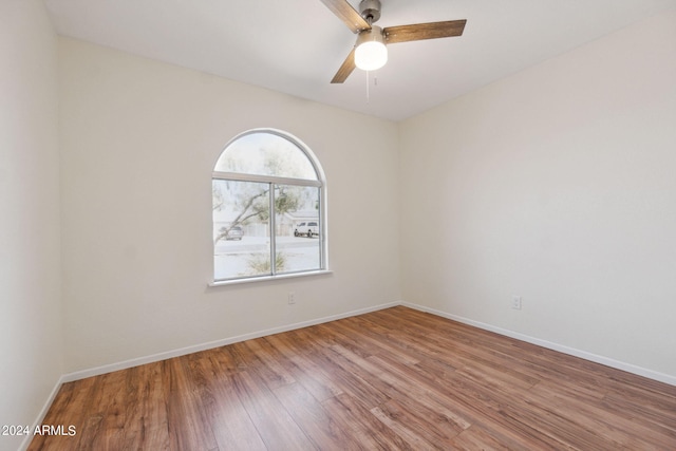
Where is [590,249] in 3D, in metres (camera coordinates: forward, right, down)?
(2.31, 2.11, 0.20)

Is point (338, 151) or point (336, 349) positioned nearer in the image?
point (336, 349)

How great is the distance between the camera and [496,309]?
9.65ft

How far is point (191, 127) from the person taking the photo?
260cm

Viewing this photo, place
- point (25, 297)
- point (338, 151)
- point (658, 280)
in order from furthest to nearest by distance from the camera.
point (338, 151) > point (658, 280) > point (25, 297)

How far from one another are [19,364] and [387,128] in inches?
160

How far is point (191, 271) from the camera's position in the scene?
102 inches

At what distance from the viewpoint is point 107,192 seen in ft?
7.39

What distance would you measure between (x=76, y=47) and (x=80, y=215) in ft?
4.31

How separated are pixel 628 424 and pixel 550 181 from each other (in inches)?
72.1

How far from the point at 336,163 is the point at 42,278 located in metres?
2.77

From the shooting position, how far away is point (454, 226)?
3361 mm

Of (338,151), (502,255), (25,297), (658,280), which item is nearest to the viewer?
(25,297)

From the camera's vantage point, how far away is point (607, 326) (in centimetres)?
223

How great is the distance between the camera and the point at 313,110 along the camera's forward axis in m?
3.30

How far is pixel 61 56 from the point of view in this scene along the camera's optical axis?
211 cm

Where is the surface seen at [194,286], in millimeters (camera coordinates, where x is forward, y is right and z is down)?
(2604, -1345, 576)

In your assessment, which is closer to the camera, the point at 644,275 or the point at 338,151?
the point at 644,275

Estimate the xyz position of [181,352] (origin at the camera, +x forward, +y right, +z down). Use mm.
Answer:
(2516, -1424, 1151)

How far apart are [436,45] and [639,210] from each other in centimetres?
201

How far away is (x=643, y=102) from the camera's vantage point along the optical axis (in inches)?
81.0

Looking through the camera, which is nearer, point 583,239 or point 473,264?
point 583,239

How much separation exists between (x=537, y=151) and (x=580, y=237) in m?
0.86
